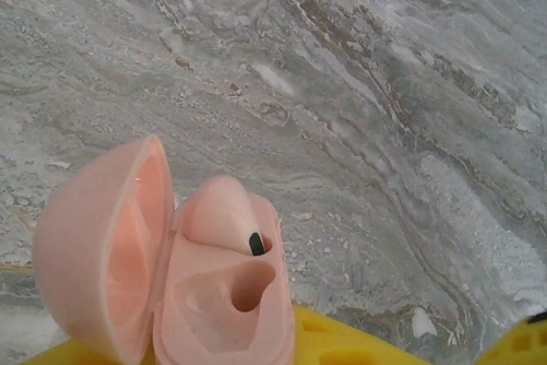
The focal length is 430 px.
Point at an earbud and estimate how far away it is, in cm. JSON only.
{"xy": [217, 214], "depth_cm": 7.5}
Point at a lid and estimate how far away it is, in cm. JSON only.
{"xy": [103, 227], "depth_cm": 5.6}
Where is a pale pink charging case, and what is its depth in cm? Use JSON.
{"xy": [125, 266], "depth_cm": 6.5}
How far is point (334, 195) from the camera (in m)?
0.266
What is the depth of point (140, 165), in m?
0.074
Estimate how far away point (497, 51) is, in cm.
45.5
